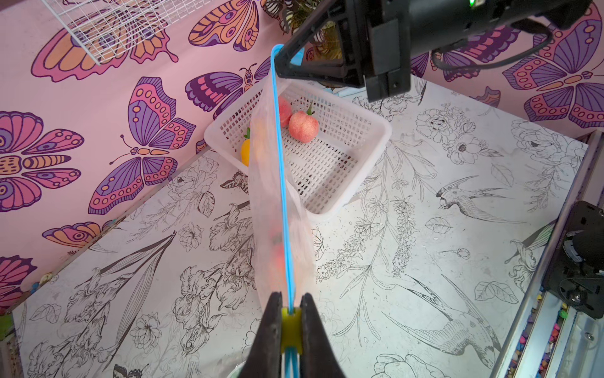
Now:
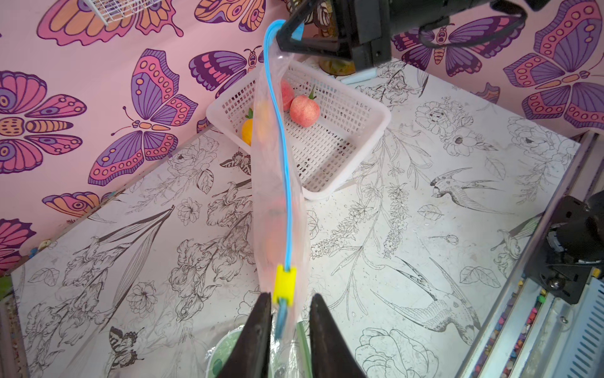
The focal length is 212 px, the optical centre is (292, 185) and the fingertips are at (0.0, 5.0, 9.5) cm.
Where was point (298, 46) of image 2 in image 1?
[299, 72]
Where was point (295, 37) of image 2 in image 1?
[295, 62]
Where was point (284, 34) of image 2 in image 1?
[282, 60]
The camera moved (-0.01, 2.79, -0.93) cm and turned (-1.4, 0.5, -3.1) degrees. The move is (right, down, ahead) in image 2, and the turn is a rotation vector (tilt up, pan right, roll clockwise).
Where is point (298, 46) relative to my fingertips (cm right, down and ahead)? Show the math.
In image 1: (299, 72)
Lens distortion: small, but non-square pixels can throw off triangulation
Depth by eye ≈ 20.9 cm
Right of the camera ≈ 0.7 cm
Down from the camera ≈ -12.8 cm
Offset = (right, down, depth) - fingertips = (0.7, -12.8, 20.9) - (0.0, 5.0, 9.5) = (0.7, -17.8, 11.4) cm
If I closed now, would that point be between the fingertips? no
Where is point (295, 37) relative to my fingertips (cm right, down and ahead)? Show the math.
In image 1: (295, 62)
Lens distortion: small, but non-square pixels can throw off triangulation
Depth by eye ≈ 20.8 cm
Right of the camera ≈ 0.3 cm
Down from the camera ≈ -13.6 cm
Offset = (right, down, depth) - fingertips = (0.3, -13.6, 20.8) - (0.0, 5.0, 9.5) = (0.3, -18.6, 11.3) cm
If I closed now, would that point be between the fingertips? no
